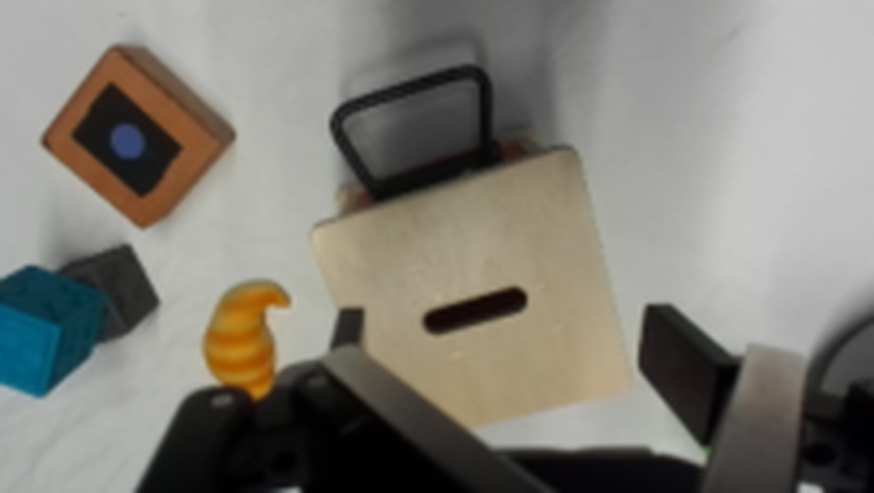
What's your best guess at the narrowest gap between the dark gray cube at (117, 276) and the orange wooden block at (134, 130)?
roughly 4.0 cm
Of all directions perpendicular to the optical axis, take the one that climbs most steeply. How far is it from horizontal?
roughly 18 deg
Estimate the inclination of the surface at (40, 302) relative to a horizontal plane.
roughly 82 deg
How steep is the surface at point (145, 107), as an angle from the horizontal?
roughly 1 deg
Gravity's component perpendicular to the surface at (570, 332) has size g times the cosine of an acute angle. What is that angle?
roughly 1 deg
